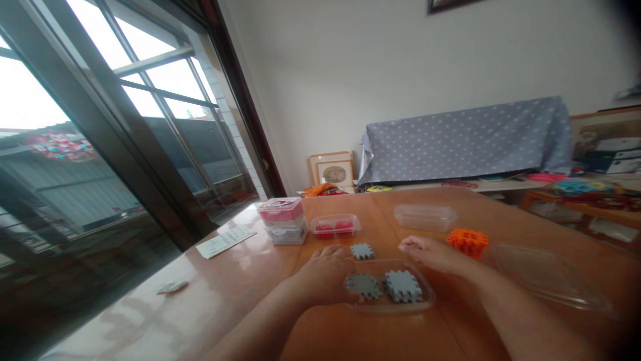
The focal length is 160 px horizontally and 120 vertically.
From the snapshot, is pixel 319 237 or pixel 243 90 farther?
pixel 243 90

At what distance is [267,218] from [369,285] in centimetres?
34.4

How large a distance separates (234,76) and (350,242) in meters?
1.68

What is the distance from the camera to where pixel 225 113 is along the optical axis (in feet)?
4.70

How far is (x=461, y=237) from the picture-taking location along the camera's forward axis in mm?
360

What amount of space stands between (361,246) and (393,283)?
151mm

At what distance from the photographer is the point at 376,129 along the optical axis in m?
1.28

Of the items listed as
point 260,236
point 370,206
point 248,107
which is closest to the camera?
point 260,236

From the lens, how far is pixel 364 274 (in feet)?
1.16

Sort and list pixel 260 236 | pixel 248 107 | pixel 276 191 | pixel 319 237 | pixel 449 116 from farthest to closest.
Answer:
pixel 276 191 → pixel 248 107 → pixel 449 116 → pixel 260 236 → pixel 319 237

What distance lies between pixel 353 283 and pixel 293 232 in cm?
25.3

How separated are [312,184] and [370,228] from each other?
1338mm

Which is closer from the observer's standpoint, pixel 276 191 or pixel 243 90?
pixel 243 90

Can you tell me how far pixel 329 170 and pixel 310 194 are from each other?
414mm

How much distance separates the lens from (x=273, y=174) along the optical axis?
1.63 m

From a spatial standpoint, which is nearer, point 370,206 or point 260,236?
point 260,236

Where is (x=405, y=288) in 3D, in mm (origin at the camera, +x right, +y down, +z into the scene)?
(155, 255, 299)

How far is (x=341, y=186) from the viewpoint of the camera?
1.62m

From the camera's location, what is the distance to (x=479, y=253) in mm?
363

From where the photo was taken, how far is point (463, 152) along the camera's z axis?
131.6cm

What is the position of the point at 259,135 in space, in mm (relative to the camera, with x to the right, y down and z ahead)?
(-568, -600, 1442)

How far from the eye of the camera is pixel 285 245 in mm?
533

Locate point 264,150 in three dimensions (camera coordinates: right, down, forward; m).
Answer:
(-0.546, -0.436, 1.507)
